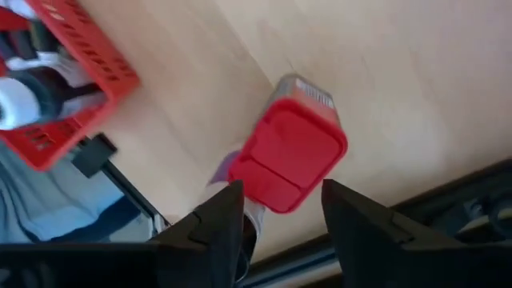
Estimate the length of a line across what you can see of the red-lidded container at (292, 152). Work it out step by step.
Physical size ≈ 4.7 cm
Edges: (255, 126), (330, 170)
Size in the image = √((330 − 255)² + (170 − 126)²) = 87 px
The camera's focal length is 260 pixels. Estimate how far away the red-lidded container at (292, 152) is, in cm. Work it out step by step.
Depth = focal length × physical size / size in the image = 260 × 4.7 / 87 = 14.0 cm
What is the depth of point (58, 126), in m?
0.234
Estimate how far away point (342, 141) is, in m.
0.134
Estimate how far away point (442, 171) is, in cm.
21.2
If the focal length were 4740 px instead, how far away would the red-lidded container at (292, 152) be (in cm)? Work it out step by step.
Depth = focal length × physical size / size in the image = 4740 × 4.7 / 87 = 256.1 cm
